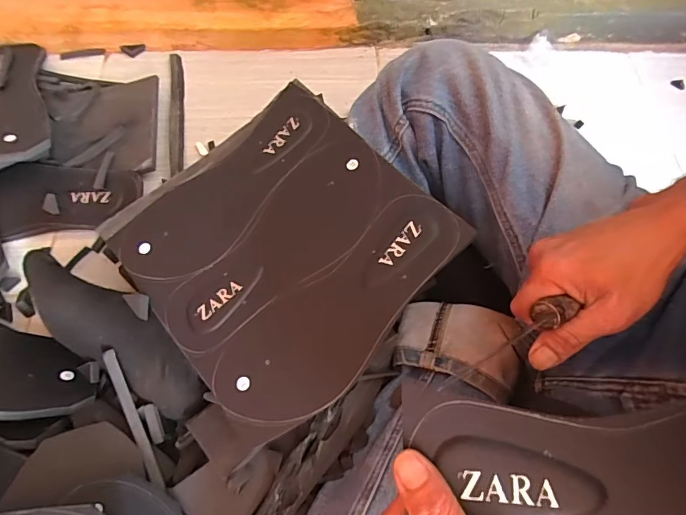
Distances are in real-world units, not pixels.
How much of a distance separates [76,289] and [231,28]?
0.438 m

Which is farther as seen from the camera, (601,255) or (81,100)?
(81,100)

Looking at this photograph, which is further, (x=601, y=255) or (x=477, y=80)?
(x=477, y=80)

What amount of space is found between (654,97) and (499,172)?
0.455 m

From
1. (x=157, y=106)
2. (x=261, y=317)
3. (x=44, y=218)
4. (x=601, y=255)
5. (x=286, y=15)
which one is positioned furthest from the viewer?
(x=286, y=15)

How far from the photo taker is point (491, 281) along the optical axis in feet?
1.445

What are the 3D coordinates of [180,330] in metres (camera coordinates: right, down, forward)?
(-0.145, 0.065, 0.395)

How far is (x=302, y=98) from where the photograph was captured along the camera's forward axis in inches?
17.81

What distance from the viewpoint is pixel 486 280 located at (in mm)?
441

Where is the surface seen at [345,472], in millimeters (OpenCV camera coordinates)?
(2, 187, 385)

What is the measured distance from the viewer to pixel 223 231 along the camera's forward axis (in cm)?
42.2

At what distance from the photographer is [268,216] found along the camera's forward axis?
1.381ft

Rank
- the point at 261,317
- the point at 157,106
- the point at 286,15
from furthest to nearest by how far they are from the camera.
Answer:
the point at 286,15 → the point at 157,106 → the point at 261,317

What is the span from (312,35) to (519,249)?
46.1 centimetres

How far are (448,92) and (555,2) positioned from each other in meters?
0.415

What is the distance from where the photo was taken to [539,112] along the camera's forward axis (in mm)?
403

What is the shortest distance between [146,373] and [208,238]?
0.437 feet

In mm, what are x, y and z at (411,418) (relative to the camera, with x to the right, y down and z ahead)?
(36, 86, 236)

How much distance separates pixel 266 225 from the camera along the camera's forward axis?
0.418m

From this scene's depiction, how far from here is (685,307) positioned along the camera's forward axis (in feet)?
1.110

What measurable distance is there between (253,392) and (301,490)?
0.089 metres

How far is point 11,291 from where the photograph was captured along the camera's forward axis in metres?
0.479
